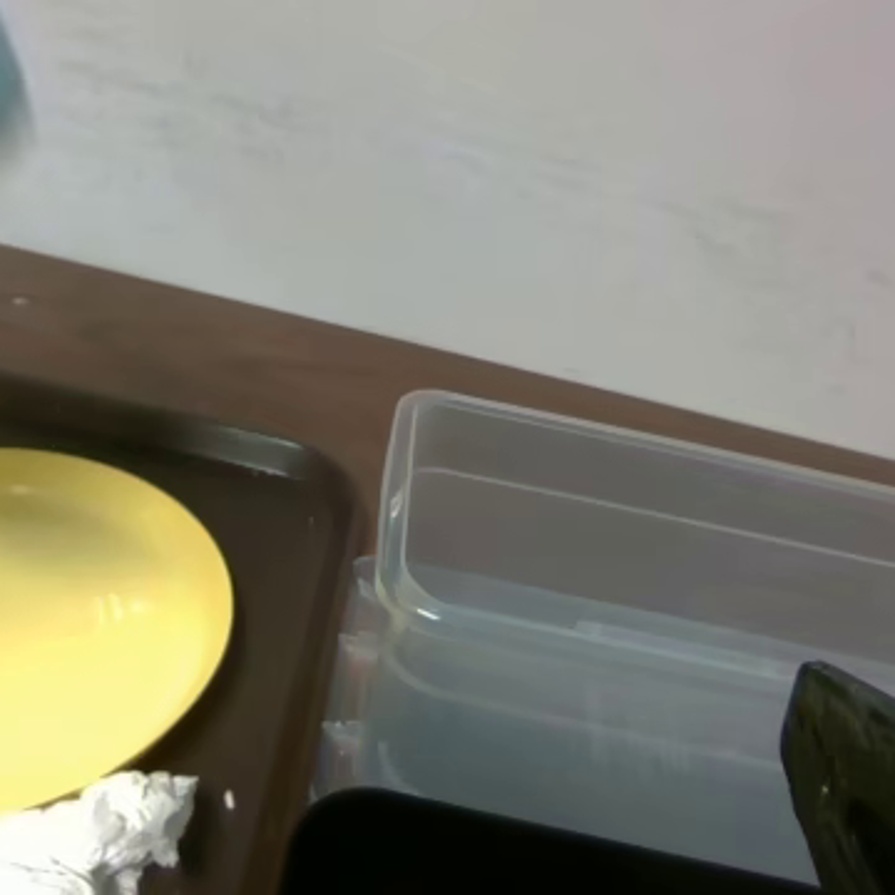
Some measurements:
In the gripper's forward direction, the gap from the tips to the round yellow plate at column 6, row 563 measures 8.0 in.
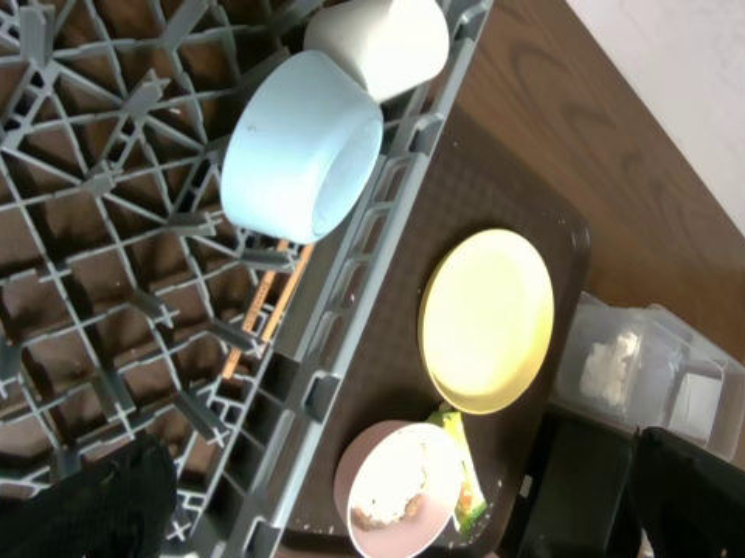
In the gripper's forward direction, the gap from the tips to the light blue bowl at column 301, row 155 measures 7.7 in.
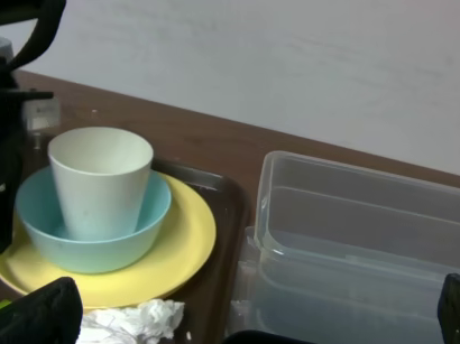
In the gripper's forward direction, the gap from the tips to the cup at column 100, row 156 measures 8.1 in.
